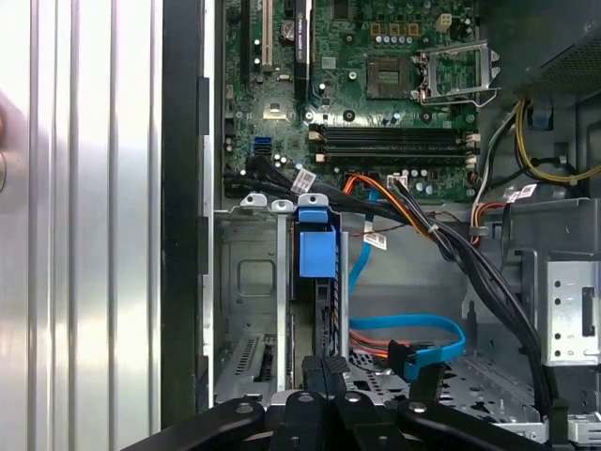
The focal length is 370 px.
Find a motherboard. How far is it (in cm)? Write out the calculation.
Pixel: (343, 88)
Edge pixels: (224, 97), (477, 101)
Span in pixels = √((477 - 224)² + (101 - 97)²) = 253 px
True span ≈ 23.6 cm
Depth = focal length · true span / span in pixels = 370 · 23.6 / 253 = 34.5 cm
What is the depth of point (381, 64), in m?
0.36
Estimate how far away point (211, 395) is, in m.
0.20
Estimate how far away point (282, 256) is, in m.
0.22
